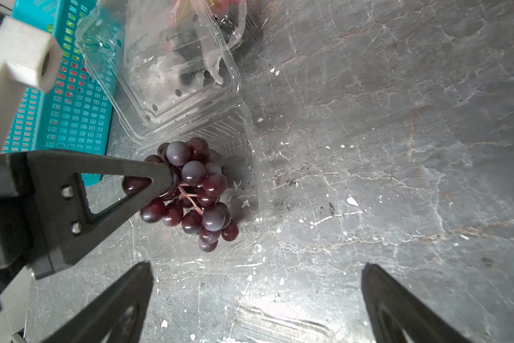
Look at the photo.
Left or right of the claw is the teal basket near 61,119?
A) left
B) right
A)
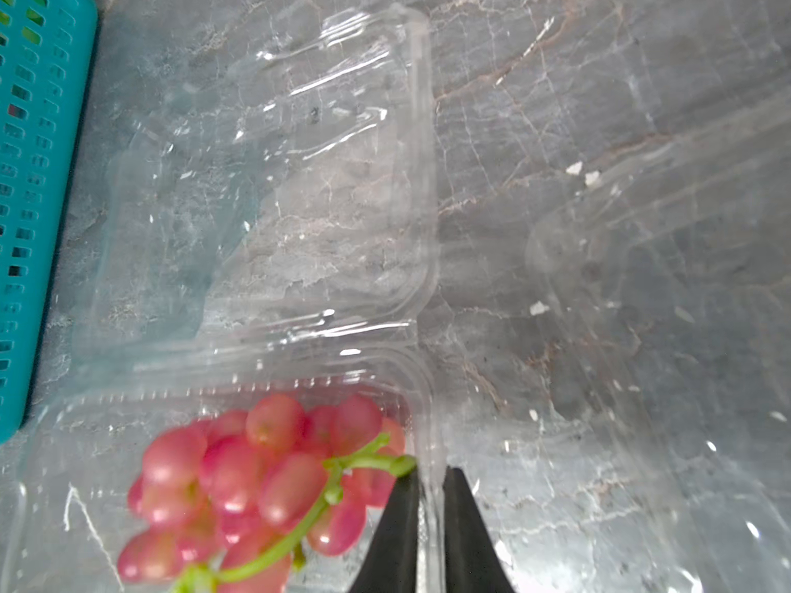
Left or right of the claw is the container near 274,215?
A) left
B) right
A)
